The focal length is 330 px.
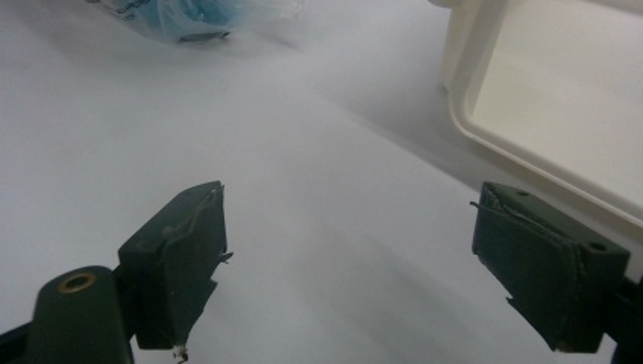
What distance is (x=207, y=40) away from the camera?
0.228 m

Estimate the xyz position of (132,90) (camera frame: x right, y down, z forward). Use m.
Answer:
(-0.115, -0.056, 0.201)

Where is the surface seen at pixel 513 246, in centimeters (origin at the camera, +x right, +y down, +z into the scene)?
(4.6, 1.6, 7.9)

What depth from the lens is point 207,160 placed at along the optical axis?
168 mm

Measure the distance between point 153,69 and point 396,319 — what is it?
0.205 metres

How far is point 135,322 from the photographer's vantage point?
6.6 cm

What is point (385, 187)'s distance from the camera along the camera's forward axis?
0.511 ft

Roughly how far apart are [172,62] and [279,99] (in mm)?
82

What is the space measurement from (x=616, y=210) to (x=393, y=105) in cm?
11.1

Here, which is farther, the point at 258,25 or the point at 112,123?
the point at 258,25

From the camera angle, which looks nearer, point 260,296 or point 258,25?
point 260,296

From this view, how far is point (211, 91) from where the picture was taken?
0.197 metres

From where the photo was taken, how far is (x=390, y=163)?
16.4 centimetres

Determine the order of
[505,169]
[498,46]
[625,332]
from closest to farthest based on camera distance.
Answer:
[625,332], [505,169], [498,46]

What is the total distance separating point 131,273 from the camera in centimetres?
6.4

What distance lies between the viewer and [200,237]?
78 millimetres

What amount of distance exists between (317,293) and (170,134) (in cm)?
11.8

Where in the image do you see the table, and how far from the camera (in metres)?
[304,152], 0.169 metres

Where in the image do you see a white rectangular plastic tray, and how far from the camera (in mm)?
(531,99), 183 mm
